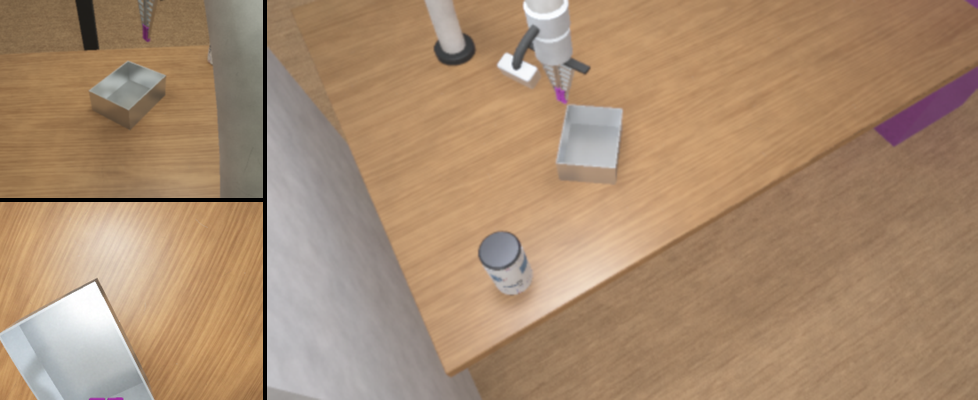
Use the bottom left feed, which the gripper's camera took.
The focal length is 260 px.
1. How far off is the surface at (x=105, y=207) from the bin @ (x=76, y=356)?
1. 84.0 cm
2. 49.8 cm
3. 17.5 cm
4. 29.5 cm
3. 17.5 cm
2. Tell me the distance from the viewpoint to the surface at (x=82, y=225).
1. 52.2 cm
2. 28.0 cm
2. 28.0 cm
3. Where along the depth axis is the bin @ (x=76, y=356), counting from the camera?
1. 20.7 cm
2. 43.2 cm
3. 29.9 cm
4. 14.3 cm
3. 29.9 cm
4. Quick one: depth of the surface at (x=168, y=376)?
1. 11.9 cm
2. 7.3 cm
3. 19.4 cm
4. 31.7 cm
4. 31.7 cm
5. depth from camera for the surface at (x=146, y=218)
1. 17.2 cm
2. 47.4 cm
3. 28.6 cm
3. 28.6 cm
